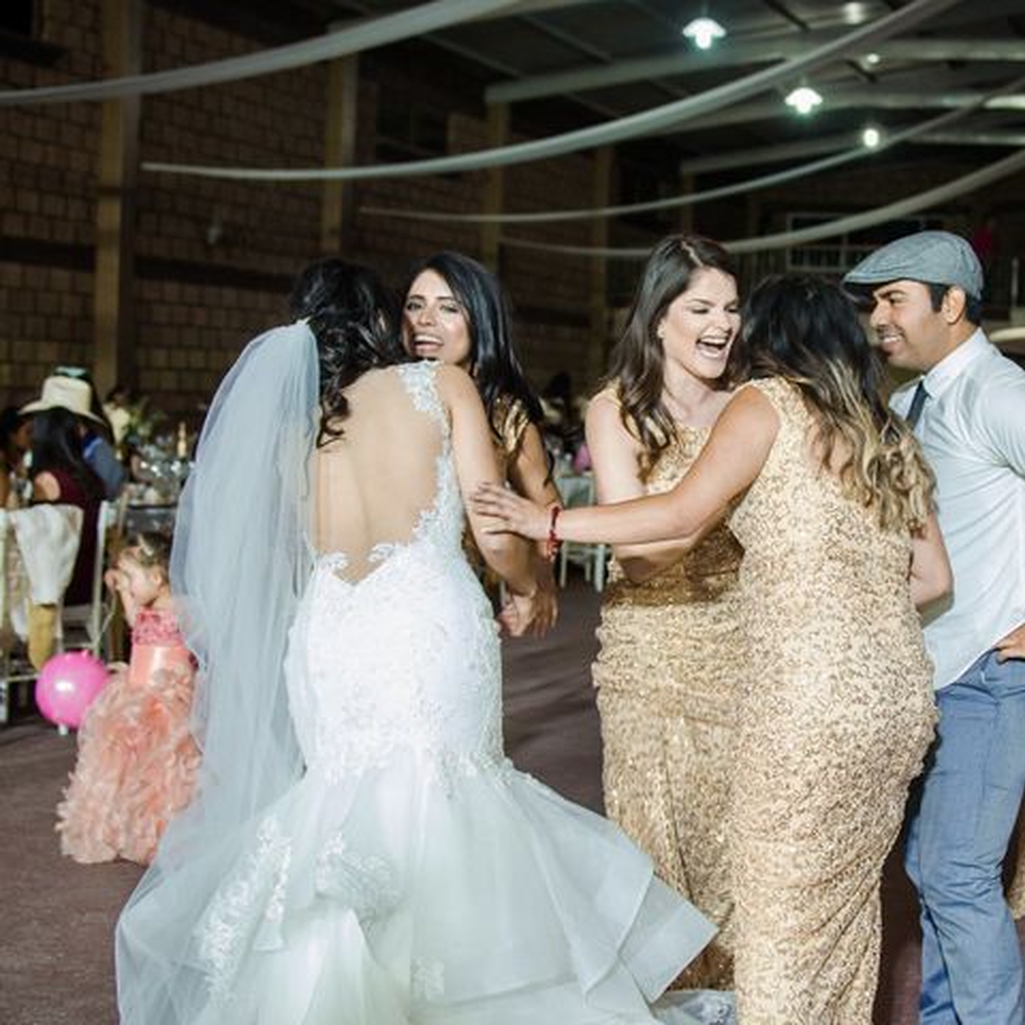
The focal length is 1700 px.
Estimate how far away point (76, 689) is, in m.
6.176
